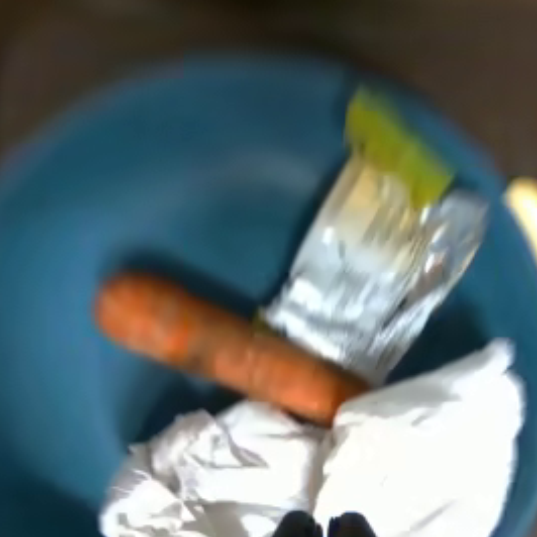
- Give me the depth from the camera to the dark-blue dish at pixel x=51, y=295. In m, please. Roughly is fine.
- 0.23 m
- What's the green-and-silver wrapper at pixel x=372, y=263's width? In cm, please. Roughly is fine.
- 6 cm
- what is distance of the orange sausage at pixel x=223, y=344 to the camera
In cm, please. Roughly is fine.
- 23 cm
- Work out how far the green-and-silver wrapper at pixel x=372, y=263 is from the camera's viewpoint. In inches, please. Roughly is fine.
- 10 in
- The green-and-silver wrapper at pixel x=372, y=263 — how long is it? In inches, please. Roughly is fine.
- 3 in
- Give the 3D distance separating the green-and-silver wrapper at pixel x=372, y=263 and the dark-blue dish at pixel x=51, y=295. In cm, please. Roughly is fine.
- 12 cm
